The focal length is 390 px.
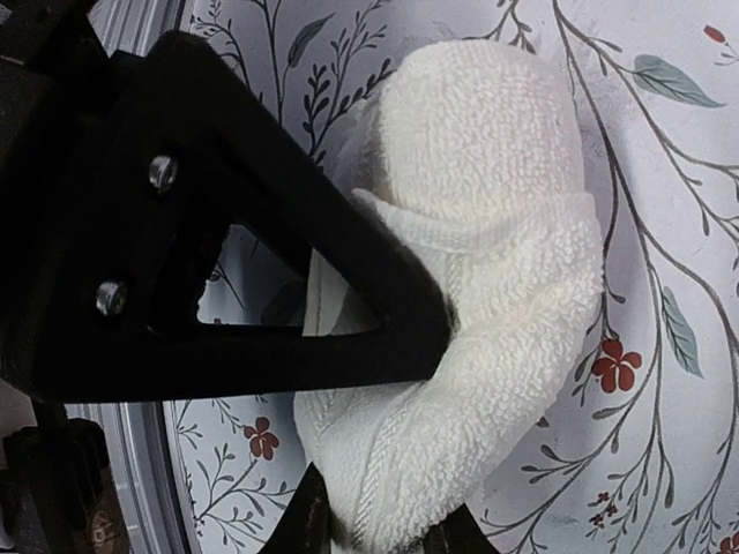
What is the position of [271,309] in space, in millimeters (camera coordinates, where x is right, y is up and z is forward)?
(-37, -13, 144)

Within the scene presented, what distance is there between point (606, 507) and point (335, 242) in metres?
0.11

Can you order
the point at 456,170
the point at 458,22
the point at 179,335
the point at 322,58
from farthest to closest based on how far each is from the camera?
the point at 322,58
the point at 458,22
the point at 456,170
the point at 179,335

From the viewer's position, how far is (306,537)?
0.06 m

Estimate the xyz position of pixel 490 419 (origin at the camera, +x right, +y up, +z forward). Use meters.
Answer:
(0.023, -0.029, 0.072)

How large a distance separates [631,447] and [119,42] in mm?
366

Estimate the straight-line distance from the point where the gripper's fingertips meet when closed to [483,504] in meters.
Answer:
0.04

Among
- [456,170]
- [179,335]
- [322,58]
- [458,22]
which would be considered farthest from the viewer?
[322,58]

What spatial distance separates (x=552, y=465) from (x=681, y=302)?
0.201 feet

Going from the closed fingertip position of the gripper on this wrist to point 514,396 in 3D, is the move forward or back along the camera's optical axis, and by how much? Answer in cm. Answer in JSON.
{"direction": "back", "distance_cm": 2.0}

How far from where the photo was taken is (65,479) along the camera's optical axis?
70mm

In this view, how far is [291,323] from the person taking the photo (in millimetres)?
140

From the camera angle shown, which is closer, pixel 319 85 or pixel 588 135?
pixel 588 135

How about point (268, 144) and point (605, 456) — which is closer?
point (268, 144)

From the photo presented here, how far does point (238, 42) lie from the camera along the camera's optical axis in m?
0.16

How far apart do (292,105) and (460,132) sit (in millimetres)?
82

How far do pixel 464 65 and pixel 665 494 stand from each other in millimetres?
137

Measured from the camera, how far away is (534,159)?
84mm

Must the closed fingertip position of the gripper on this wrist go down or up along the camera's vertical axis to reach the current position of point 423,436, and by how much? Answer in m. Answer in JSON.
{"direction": "up", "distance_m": 0.021}

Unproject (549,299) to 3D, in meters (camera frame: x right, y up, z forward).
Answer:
(0.038, -0.005, 0.078)

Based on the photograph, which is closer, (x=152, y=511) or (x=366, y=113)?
(x=366, y=113)

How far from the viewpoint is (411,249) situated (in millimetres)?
94

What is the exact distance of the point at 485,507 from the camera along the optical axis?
0.357 ft

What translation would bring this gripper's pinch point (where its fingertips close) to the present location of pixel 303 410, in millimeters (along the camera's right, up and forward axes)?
(-20, 15, 9)

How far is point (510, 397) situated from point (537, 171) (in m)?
0.05

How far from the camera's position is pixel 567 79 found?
101 millimetres

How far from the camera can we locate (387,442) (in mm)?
74
